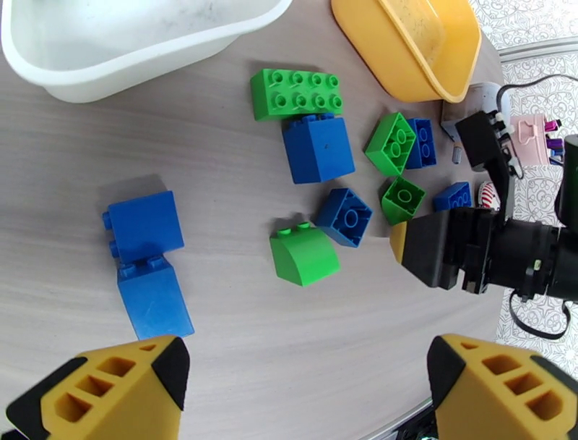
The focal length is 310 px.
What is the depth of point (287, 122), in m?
0.21
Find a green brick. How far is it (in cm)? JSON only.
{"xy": [284, 93], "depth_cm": 18.9}
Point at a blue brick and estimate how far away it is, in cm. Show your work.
Pixel: (318, 147)
Edge pixels: (310, 116), (325, 181)
Span in pixels = sqrt((325 - 310)^2 + (181 - 116)^2) = 67 px
Physical span ≈ 4.4 cm
Distance from the camera = focal length * physical span / span in pixels = 310 * 4.4 / 67 = 20.4 cm
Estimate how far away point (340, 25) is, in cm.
23.4
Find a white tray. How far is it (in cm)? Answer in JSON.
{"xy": [85, 49], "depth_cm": 12.5}
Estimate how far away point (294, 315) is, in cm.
21.9
